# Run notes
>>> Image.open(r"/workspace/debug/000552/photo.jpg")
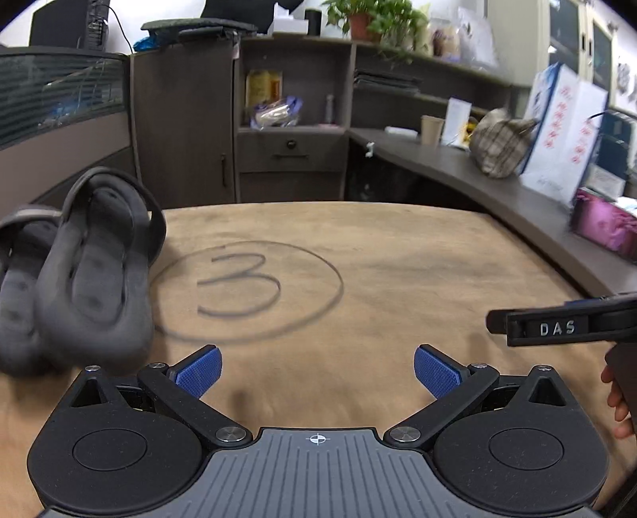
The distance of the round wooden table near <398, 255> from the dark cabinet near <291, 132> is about 33 in.
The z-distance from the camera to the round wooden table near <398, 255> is 12 in.
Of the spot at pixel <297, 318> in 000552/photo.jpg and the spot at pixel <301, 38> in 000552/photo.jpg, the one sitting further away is the spot at pixel <301, 38> in 000552/photo.jpg.
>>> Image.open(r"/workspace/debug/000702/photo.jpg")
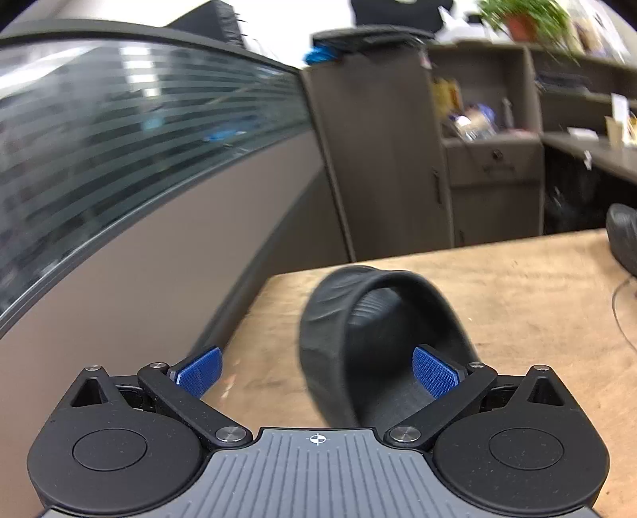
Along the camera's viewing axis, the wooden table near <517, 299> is 10 in out.
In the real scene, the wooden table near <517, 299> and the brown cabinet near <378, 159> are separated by 33 in, point to point.
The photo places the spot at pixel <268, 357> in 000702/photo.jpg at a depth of 11 in.
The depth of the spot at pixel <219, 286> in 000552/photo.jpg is 9 in.
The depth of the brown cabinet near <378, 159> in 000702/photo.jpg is 38 in.
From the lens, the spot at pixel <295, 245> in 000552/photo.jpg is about 12 in away.
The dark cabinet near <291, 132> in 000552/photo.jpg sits 38 in from the camera.
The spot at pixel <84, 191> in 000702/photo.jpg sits 7 in from the camera.
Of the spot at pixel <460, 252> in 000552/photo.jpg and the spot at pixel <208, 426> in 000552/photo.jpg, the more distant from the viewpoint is the spot at pixel <460, 252> in 000552/photo.jpg.
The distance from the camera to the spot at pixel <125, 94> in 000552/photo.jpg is 30 in.
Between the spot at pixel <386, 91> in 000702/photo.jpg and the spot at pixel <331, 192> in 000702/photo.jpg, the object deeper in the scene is the spot at pixel <331, 192> in 000702/photo.jpg.
